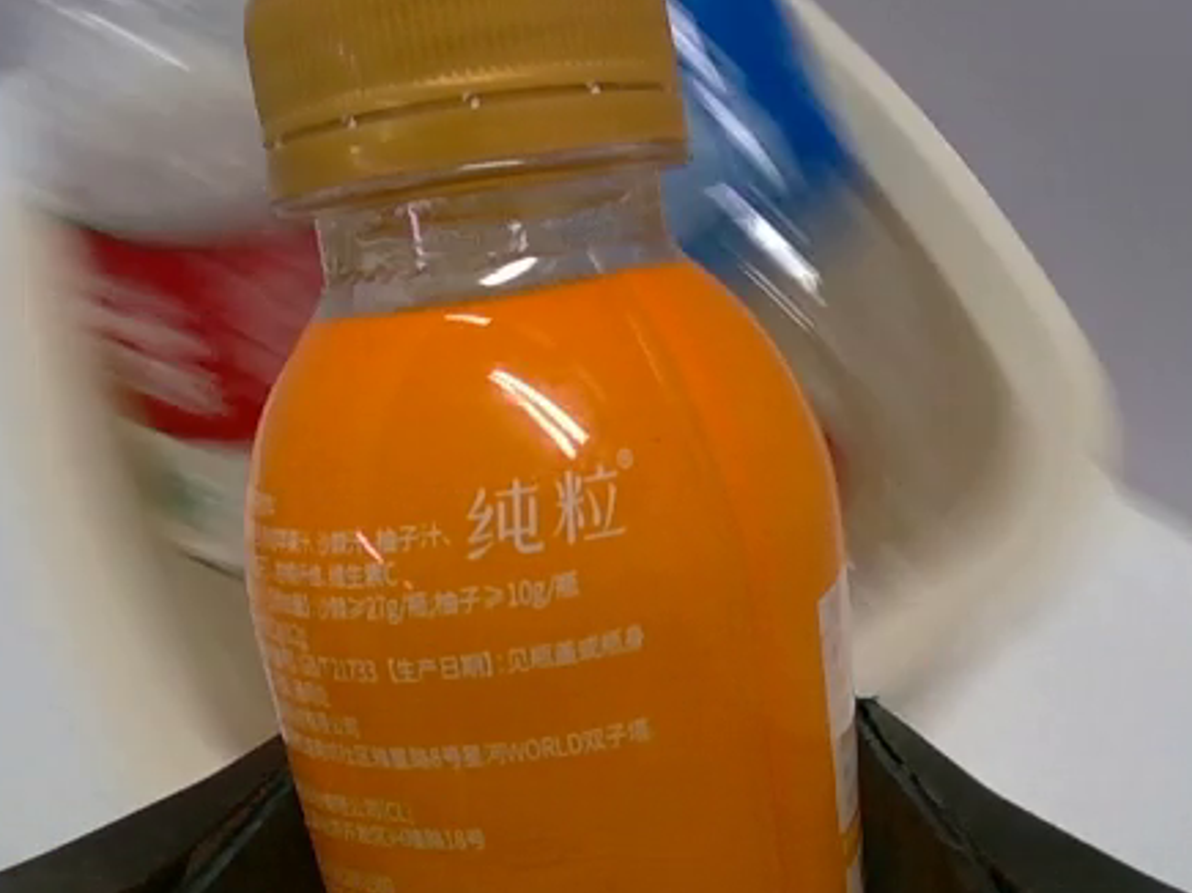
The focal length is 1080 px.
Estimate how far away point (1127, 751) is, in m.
0.462
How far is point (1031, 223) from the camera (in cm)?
43.6
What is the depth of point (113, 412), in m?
0.231
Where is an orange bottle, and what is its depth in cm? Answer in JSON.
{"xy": [546, 546], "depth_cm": 8.7}
